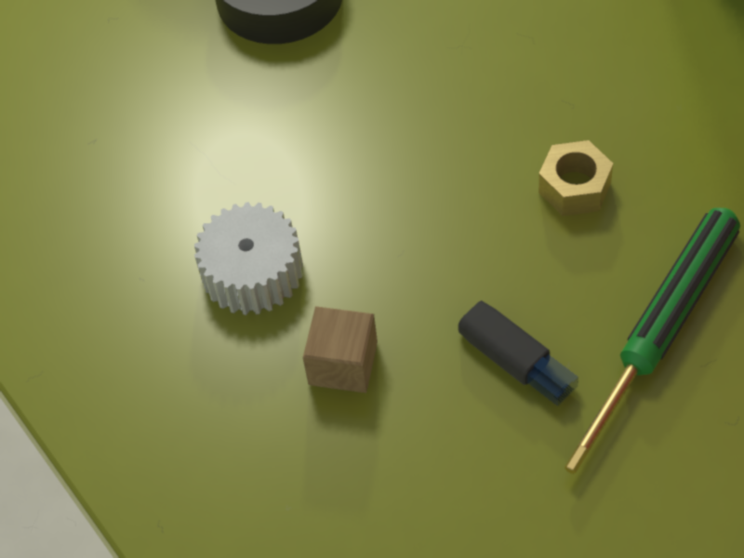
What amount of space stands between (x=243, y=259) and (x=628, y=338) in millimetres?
149

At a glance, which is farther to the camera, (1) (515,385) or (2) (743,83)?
(2) (743,83)

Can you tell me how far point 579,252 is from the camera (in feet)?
2.066

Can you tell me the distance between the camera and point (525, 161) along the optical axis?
655 millimetres

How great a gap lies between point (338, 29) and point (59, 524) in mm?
743

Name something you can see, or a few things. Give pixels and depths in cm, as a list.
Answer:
- nut (580,163): 64.5 cm
- cube (340,349): 58.7 cm

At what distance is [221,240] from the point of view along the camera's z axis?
62.2cm

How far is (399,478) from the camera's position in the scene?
1.910 ft

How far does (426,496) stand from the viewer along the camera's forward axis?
0.578m

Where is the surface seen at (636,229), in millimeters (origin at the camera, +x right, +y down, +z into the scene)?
(105, -20, 634)

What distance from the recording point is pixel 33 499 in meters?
1.342

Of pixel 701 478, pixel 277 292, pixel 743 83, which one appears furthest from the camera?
pixel 743 83

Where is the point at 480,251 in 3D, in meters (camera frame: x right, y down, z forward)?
(0.043, -0.011, 0.633)

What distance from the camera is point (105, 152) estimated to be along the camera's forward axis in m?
0.672

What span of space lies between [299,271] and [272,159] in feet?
0.199

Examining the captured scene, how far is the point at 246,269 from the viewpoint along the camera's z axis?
2.013 ft

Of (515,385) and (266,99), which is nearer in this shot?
(515,385)
